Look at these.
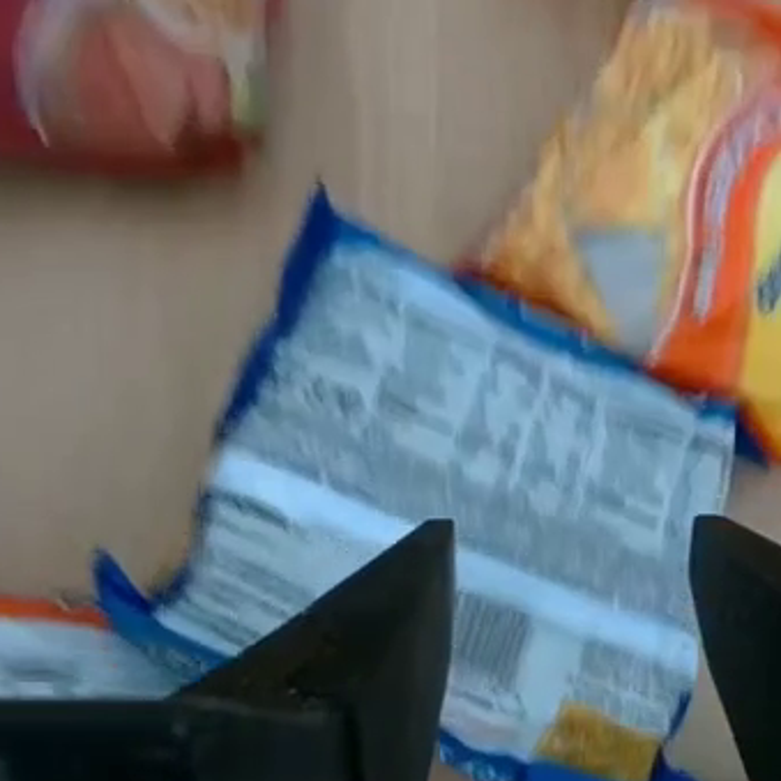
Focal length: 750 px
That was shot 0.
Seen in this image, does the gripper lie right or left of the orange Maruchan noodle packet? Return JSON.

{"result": "left"}

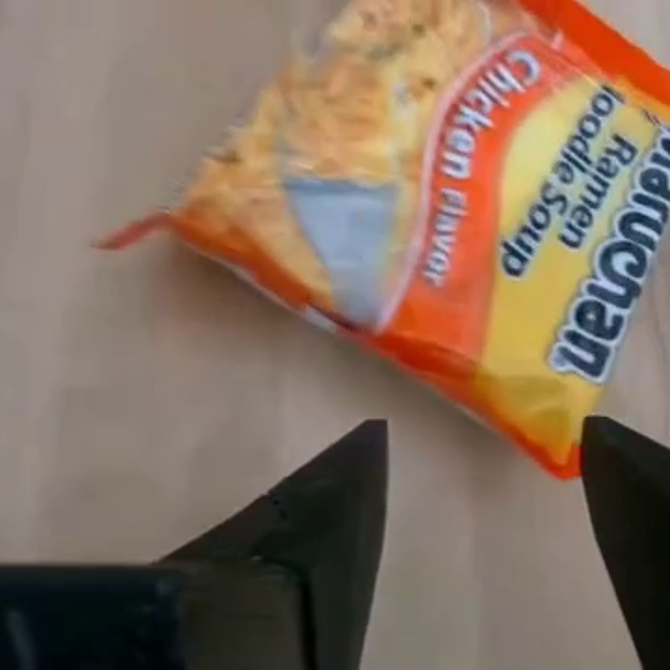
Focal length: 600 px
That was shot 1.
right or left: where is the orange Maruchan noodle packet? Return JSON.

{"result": "right"}

